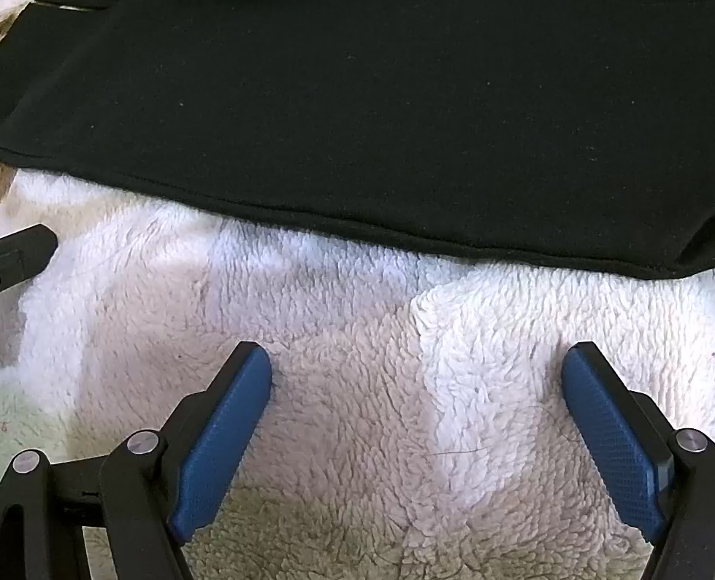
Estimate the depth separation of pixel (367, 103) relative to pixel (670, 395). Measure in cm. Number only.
5.6
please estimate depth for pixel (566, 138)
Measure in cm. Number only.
13.2
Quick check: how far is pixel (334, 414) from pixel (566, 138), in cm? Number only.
11.3
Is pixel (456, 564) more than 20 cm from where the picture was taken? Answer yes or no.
no
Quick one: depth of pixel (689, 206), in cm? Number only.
10.9
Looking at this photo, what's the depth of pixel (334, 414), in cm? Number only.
11.2
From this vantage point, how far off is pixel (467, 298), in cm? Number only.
12.2
